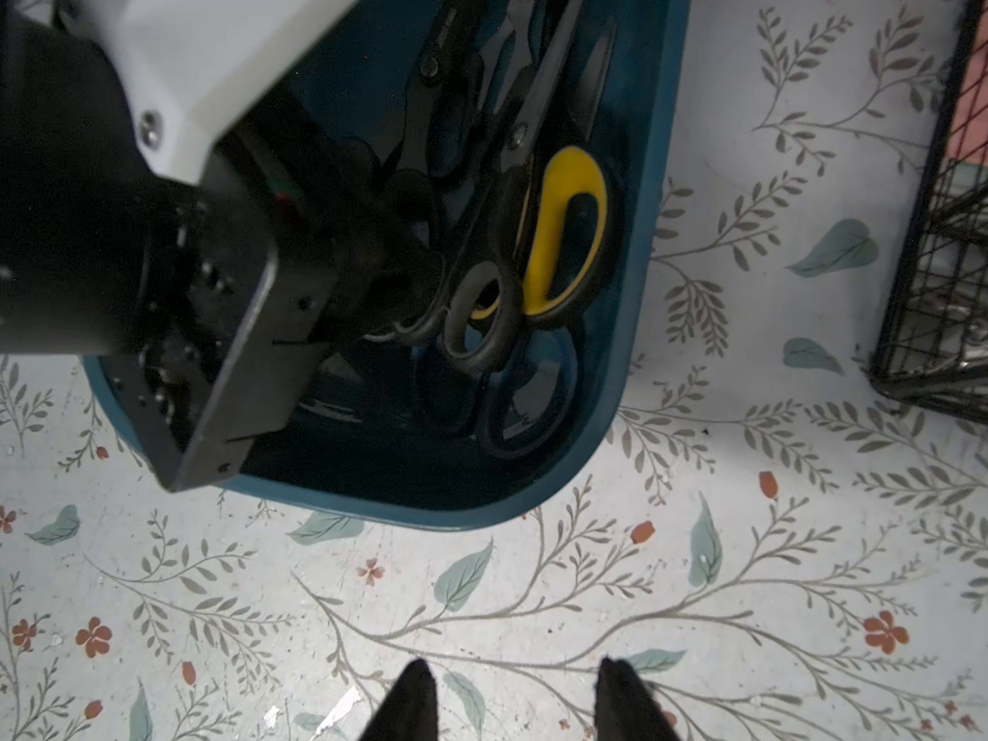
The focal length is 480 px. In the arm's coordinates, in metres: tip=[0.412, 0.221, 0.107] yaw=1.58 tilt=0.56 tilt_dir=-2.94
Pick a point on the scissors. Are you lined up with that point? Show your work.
Scissors: at (573, 176)
Going straight down, the gripper lands at: (554, 571)
Error right in the picture: about 0.009 m
Error up in the picture: about 0.127 m
Picture right, in the arm's axes = (cos(yaw), sin(yaw)) = (cos(1.58), sin(1.58)) = (-0.009, 1.000)
Picture up, in the arm's axes = (-sin(yaw), cos(yaw)) = (-1.000, -0.009)
Move = error right * picture right + error up * picture up = 0.009 * (-0.009, 1.000) + 0.127 * (-1.000, -0.009) = (-0.127, 0.008) m
New position = tip + move = (0.412, 0.221) + (-0.127, 0.008) = (0.285, 0.229) m
Distance to move = sqrt((-0.127)^2 + 0.008^2) = 0.127 m
Lined up (within 0.02 m)? 0.127 >= 0.02, so no
